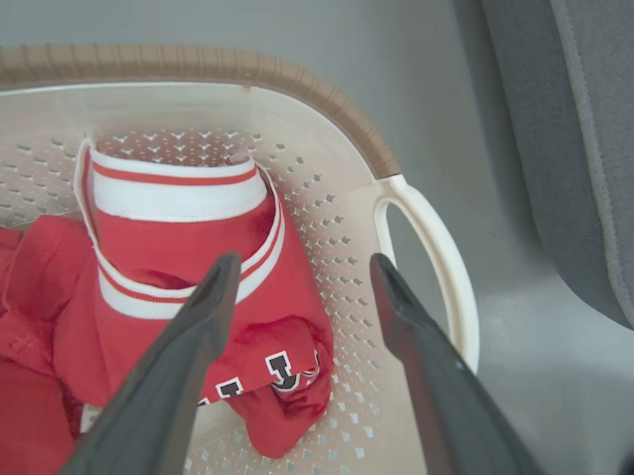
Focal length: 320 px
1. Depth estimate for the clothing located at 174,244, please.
About 0.151 metres
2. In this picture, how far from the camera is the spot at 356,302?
About 0.198 metres
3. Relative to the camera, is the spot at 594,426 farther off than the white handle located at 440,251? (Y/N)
Y
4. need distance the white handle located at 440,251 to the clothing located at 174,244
About 0.122 metres
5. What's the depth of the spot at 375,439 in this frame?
About 0.181 metres
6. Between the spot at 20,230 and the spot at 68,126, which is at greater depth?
The spot at 20,230
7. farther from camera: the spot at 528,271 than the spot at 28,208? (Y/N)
Y
